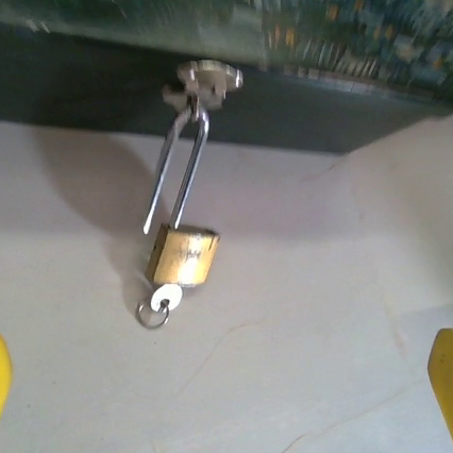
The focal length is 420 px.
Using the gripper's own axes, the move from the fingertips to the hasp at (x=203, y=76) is 0.5 centimeters to the left, 4.7 centimeters up and 7.7 centimeters forward.
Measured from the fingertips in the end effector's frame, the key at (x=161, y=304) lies 2.7 centimeters to the left, 6.1 centimeters down and 8.8 centimeters forward.
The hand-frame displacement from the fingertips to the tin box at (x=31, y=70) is 6.3 centimeters to the left, 5.0 centimeters up and 7.6 centimeters forward.
